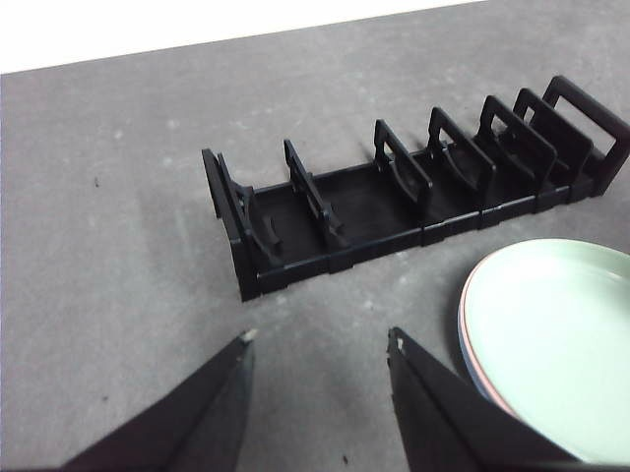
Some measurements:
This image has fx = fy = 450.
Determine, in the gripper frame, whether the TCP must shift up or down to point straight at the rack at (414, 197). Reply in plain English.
In gripper coordinates, pointing straight at the rack at (414, 197) requires the gripper to move down.
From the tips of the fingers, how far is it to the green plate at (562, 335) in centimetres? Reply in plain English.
approx 32.0 cm
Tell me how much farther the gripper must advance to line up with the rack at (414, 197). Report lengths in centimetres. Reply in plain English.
30.4 cm more.
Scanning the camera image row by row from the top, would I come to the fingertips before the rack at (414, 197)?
Nope.
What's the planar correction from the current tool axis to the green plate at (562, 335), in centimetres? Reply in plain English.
The gripper should go 19.7 cm to the right and 13.5 cm down.
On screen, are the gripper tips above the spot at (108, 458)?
Yep.
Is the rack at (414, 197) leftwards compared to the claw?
Nope
